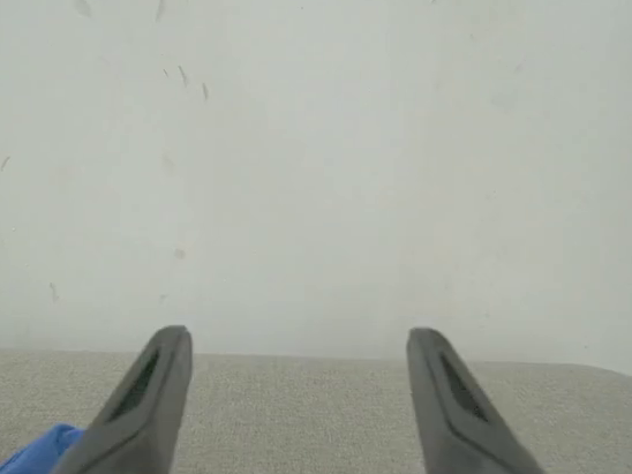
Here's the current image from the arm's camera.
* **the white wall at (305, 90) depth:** 51.0 centimeters
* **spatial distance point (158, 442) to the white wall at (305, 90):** 45.4 centimeters
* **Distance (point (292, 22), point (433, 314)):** 31.8 centimeters
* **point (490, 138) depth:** 53.7 centimeters
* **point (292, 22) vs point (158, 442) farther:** point (292, 22)
